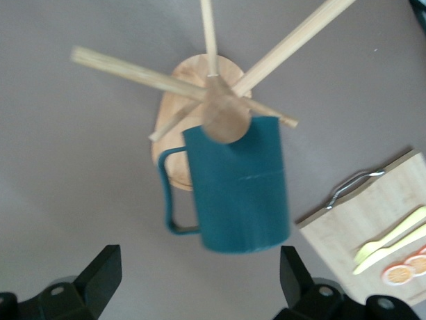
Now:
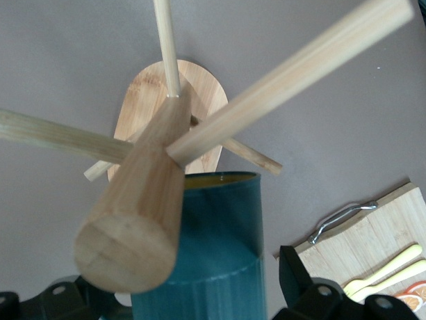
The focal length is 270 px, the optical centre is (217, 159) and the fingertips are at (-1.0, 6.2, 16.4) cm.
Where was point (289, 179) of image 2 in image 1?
[304, 151]
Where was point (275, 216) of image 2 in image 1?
[294, 185]
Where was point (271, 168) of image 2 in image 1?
[289, 123]
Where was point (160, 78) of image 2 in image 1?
[194, 70]
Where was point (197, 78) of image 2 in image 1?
[224, 68]
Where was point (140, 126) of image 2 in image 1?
[178, 109]
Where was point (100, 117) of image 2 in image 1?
[145, 105]
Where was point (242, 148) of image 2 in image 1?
[267, 109]
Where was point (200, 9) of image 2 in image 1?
[224, 12]
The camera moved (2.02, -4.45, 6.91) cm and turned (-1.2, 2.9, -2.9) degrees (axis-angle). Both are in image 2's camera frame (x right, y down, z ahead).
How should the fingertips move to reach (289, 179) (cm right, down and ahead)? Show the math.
In image 1: (304, 151)
Lens distortion: small
Corrected for the turn = (304, 151) rotated by (1.2, -2.9, 2.9) degrees = (290, 150)
Shift in y = 150 - 179 = -29 px
Pixels from centre = 150 - 159 = -9 px
Depth = (focal length · move down - pixels from centre · move ahead) / shift = (270 · (-4.45) - (-9) · 6.91) / (-29) = (-1201.5 - (-62.19)) / (-29) = -1139.31 / (-29) = 39.3 cm
Right of the camera = (x - centre x) · depth / focal length = (289 - 217) · 39.3 / 270 = 10.5 cm
Down from the camera = (y - centre y) · depth / focal length = (179 - 159) · 39.3 / 270 = 2.9 cm
Offset = (right, down, depth) - fingertips = (10.5, 2.9, 39.3) - (-1.0, 6.2, 16.4) = (11.5, -3.3, 22.9) cm
Would the fingertips close on that exact spot? no
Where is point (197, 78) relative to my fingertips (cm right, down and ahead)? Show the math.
In image 1: (224, 68)
Lens distortion: small
Corrected for the turn = (224, 68) rotated by (1.2, -2.9, 2.9) degrees = (215, 62)
Shift in x = 215 - 197 = 18 px
Pixels from centre = 215 - 217 = -2 px
Depth = (focal length · move right - pixels from centre · move ahead) / shift = (270 · 2.02 - (-2) · 6.91) / 18 = (545.4 - (-13.82)) / 18 = 559.22 / 18 = 31.1 cm
Right of the camera = (x - centre x) · depth / focal length = (197 - 217) · 31.1 / 270 = -2.3 cm
Down from the camera = (y - centre y) · depth / focal length = (78 - 159) · 31.1 / 270 = -9.3 cm
Offset = (right, down, depth) - fingertips = (-2.3, -9.3, 31.1) - (-1.0, 6.2, 16.4) = (-1.3, -15.5, 14.7) cm
Would the fingertips close on that exact spot? no
